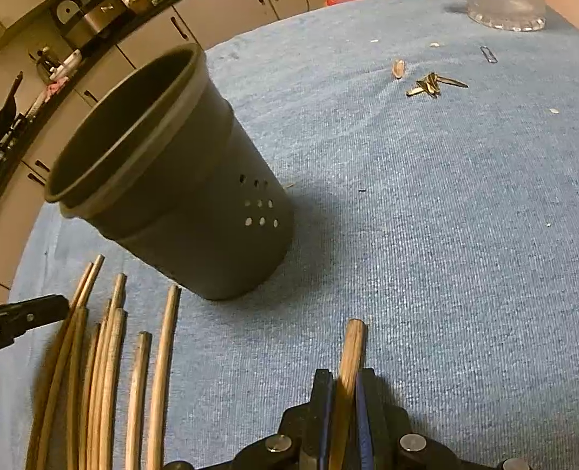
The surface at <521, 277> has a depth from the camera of 11 centimeters.
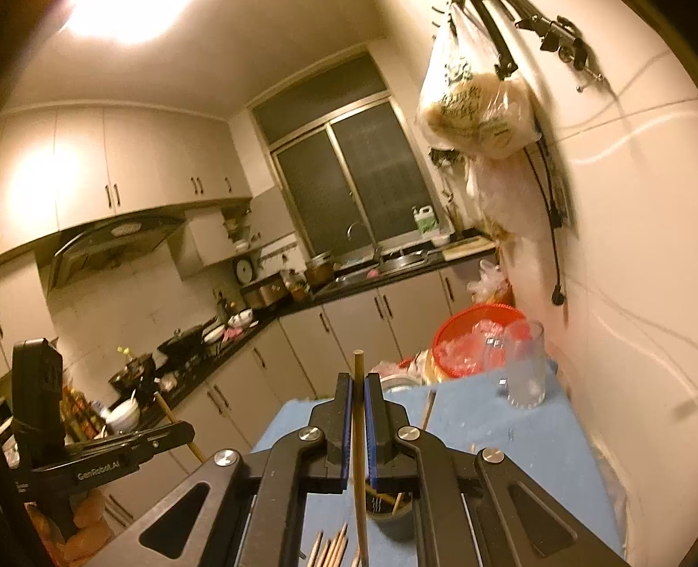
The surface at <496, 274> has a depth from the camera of 109 centimeters.
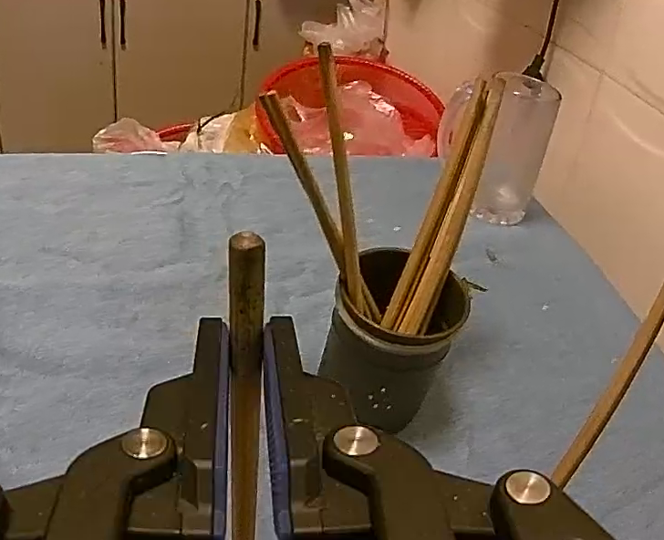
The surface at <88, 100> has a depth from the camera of 142 centimeters.
